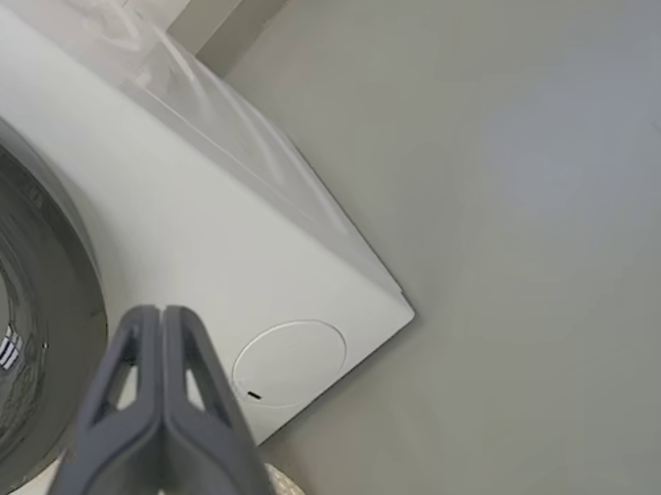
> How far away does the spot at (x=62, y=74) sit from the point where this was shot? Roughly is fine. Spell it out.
fifteen inches
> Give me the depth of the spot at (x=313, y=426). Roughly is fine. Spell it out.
twenty-five inches
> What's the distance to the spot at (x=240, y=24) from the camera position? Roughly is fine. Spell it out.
forty-one inches
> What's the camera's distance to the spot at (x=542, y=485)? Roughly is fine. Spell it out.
nineteen inches
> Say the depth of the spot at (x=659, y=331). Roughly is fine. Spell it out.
nineteen inches
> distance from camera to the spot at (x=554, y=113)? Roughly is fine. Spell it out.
twenty-five inches
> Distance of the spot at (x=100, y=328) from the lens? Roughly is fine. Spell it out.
seventeen inches
